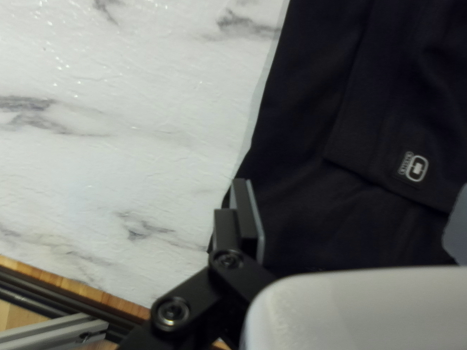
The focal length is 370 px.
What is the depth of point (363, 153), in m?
0.233
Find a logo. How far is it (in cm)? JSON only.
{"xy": [417, 167], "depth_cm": 23.2}
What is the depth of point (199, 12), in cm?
24.4
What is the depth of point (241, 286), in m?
0.096
